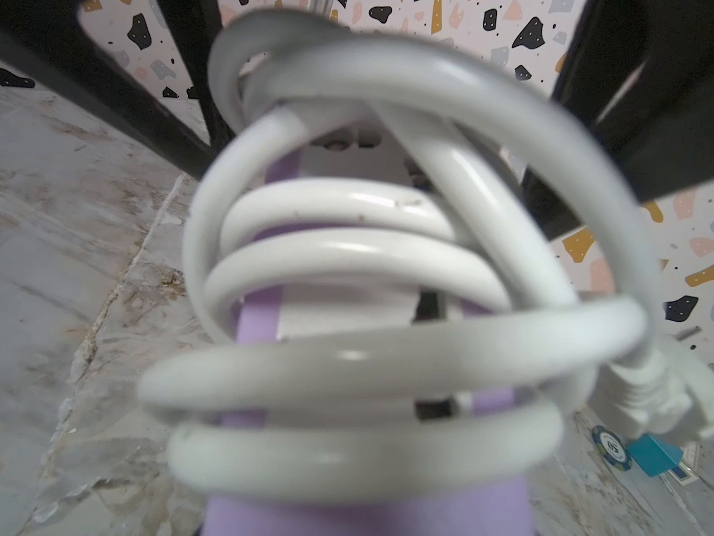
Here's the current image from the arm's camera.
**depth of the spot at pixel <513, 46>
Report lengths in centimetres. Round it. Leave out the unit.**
49

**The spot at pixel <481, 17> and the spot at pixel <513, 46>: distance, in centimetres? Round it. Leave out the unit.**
7

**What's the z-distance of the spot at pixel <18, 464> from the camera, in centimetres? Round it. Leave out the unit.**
16

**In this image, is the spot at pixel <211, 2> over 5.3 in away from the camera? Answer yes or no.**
No

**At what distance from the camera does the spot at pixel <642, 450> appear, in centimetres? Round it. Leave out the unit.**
31

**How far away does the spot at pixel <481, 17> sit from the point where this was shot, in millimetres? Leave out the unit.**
510

